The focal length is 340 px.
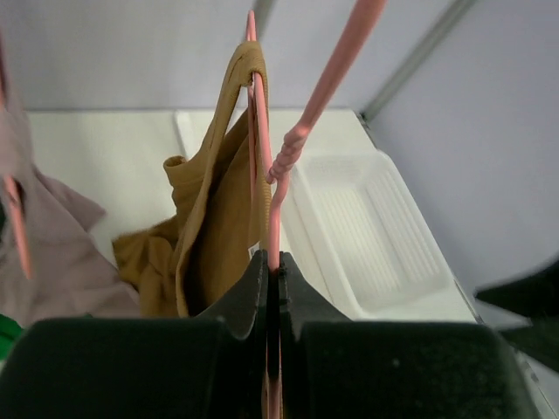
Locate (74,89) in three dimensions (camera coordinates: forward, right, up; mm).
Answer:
(598, -366, 219)

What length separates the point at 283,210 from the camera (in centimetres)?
72.1

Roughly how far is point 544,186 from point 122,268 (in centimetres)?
82.8

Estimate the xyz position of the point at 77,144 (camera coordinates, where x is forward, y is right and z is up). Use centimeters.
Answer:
(60.8, -36.7, 12.3)

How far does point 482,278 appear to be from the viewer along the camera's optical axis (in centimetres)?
84.5

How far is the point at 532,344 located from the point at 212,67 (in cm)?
66.2

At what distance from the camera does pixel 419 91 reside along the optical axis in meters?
0.90

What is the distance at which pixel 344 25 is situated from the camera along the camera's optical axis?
2.332ft

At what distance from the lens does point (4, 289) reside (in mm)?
338

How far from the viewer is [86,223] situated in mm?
541

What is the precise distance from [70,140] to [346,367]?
70.7 cm

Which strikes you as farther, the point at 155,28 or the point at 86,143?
the point at 86,143

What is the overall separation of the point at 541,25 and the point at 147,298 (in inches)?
34.74

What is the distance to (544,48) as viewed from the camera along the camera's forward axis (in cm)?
66.7

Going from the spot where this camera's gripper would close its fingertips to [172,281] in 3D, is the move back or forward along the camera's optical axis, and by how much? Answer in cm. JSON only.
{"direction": "forward", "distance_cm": 36.6}

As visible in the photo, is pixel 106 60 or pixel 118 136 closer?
pixel 106 60

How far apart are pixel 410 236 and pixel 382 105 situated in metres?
0.46

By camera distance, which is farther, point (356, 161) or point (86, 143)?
point (356, 161)

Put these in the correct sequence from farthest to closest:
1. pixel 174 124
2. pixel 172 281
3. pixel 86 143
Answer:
pixel 174 124, pixel 86 143, pixel 172 281

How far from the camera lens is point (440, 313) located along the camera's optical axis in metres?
0.76

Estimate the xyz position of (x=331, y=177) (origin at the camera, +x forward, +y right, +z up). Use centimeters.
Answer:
(77.3, 11.5, 7.9)

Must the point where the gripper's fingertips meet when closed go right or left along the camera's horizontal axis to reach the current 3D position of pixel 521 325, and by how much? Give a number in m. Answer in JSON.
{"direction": "right", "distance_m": 0.230}

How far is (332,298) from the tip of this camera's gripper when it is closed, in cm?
52.0

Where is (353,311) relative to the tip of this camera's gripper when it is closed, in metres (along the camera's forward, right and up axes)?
(0.406, 0.120, -0.142)

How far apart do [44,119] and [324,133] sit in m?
0.62

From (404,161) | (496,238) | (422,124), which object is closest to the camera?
(496,238)

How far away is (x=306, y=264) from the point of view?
677 mm
